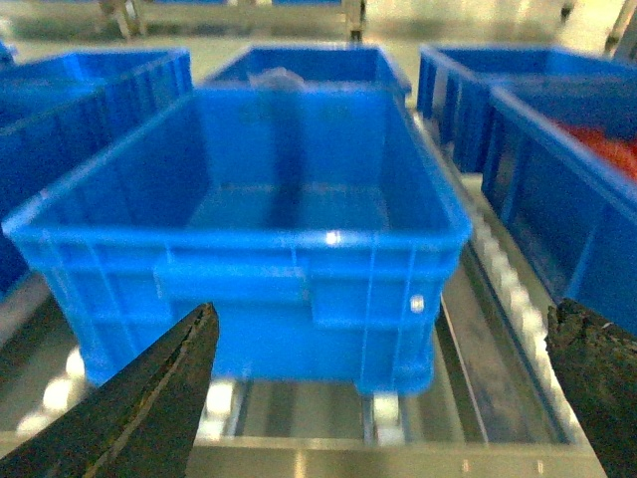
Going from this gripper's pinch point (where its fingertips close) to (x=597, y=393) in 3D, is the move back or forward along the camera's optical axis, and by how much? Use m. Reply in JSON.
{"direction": "back", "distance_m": 0.021}

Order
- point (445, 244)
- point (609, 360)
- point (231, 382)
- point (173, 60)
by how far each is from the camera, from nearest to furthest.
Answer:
point (609, 360) < point (445, 244) < point (231, 382) < point (173, 60)

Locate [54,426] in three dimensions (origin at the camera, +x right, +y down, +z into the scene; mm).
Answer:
(-43, 29, 64)

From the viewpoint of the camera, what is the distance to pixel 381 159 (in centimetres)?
65.4

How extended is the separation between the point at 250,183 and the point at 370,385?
0.455 m

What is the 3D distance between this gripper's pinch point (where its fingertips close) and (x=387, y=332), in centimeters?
21.3

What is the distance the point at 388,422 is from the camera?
1.092ft

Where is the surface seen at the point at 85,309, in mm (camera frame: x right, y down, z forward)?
(-179, 46, 299)

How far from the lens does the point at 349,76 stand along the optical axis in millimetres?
985

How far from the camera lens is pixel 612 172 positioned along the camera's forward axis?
13.97 inches

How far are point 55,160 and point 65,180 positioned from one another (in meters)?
0.263

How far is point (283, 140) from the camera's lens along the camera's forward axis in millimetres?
657

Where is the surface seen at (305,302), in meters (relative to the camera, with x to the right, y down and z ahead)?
(-0.013, 0.039, 0.287)

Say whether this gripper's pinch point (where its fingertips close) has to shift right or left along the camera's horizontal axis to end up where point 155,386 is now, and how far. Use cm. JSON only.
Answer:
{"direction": "left", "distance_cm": 4.0}

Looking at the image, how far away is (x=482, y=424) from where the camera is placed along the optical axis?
12.28 inches

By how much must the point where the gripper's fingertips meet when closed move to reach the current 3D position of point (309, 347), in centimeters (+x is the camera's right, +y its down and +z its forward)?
(-2.0, 5.6, 21.6)

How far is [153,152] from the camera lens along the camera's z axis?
0.478 meters

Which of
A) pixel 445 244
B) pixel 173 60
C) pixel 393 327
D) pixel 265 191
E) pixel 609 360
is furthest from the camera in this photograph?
pixel 173 60

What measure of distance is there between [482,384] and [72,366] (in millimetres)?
381

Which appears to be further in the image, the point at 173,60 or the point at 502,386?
the point at 173,60

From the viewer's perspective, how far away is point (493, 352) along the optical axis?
370 mm

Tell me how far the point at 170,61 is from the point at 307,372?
0.845 metres

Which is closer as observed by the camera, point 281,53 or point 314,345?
point 314,345

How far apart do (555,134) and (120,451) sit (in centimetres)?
50.0

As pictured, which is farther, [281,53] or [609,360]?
[281,53]

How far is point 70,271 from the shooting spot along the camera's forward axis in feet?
0.926

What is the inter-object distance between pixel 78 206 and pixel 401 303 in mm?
282
